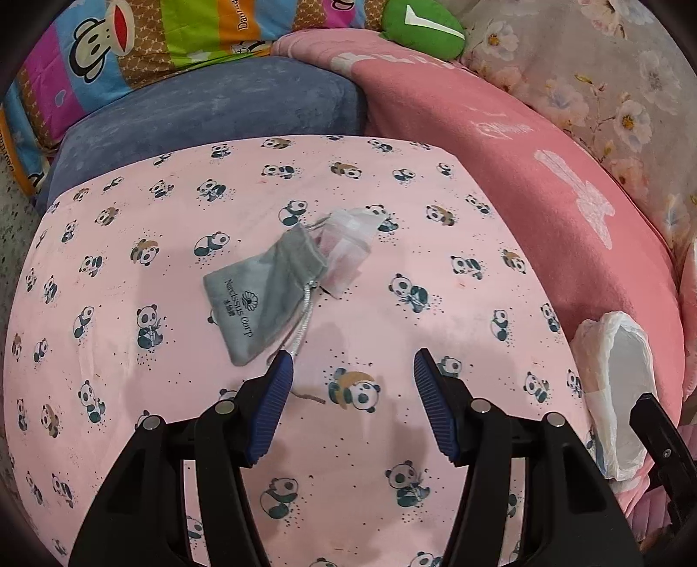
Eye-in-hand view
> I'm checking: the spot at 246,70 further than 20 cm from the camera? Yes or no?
yes
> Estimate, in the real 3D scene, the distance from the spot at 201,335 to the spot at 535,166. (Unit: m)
My estimate is 0.49 m.
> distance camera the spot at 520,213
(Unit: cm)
Maybe 36 cm.
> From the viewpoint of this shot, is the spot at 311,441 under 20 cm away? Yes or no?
yes
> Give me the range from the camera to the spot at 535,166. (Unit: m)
Its depth is about 0.33 m.
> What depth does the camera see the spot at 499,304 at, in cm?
It's 23 cm away.
